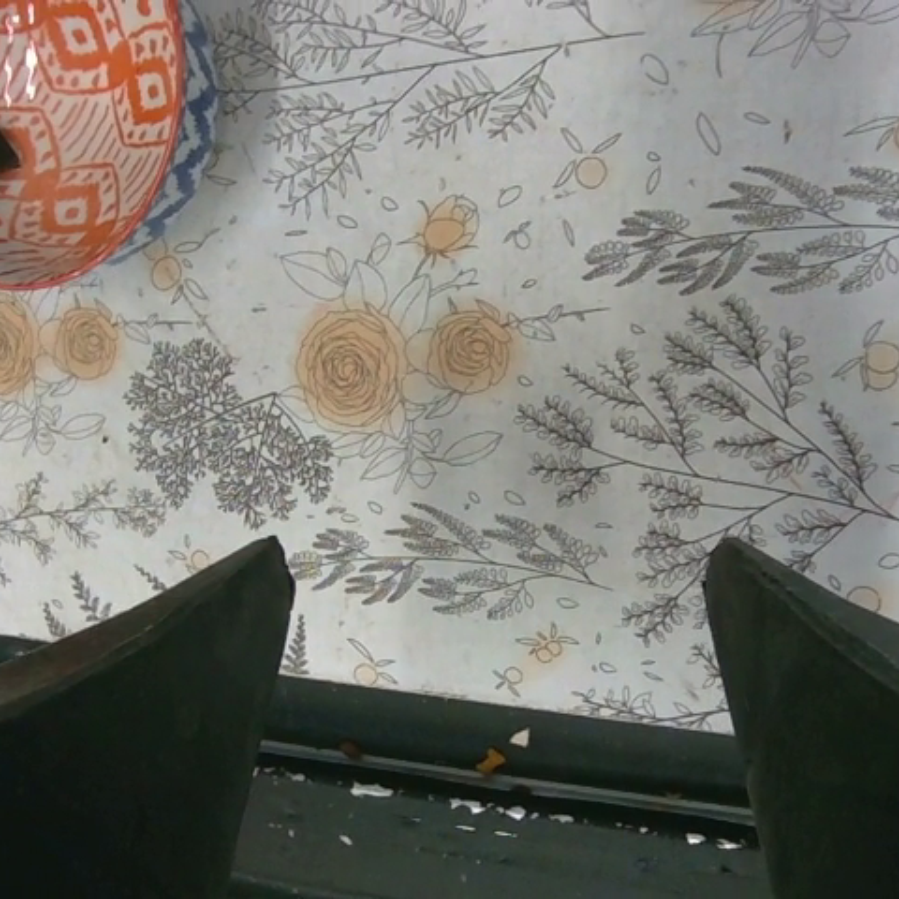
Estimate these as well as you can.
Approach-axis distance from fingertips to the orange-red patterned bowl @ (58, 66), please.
190 mm
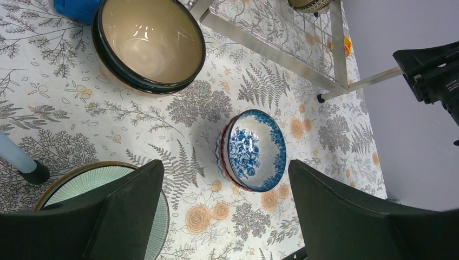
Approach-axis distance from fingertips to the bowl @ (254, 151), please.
142 mm
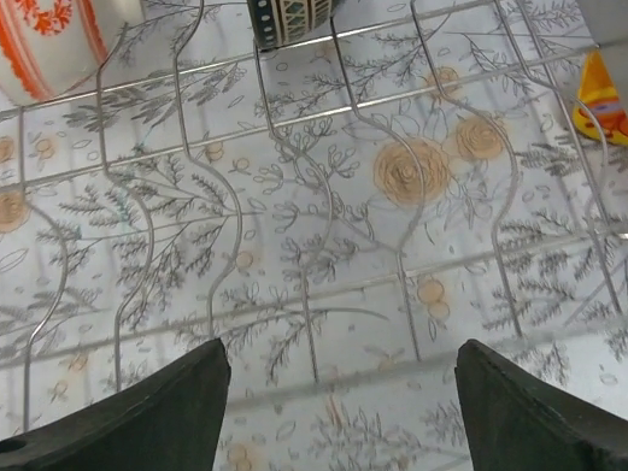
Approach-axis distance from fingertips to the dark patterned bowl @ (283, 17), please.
171 mm
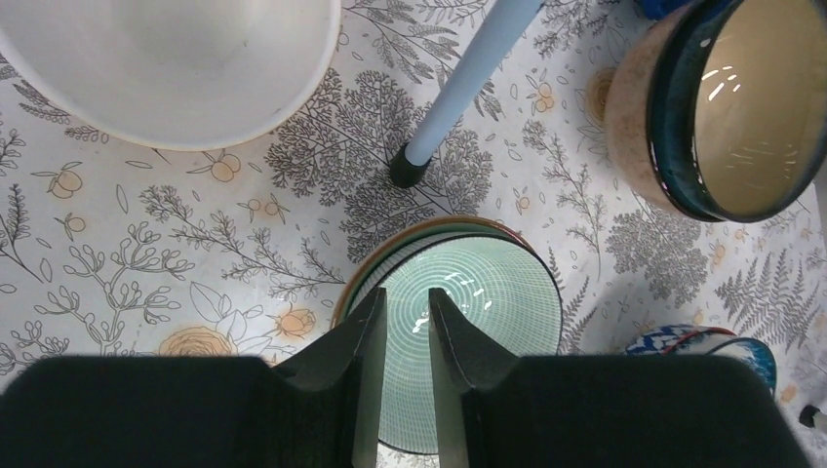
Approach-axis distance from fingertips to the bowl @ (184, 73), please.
101 mm
